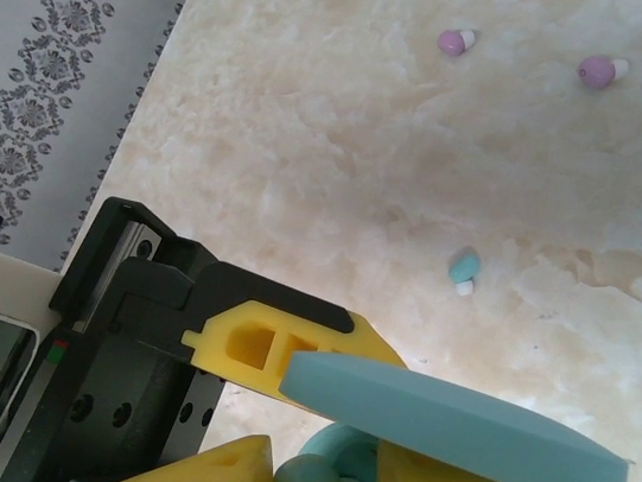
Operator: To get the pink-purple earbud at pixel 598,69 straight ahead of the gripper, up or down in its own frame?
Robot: Up
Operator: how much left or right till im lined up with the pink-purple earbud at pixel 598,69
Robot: Right 17.4 centimetres
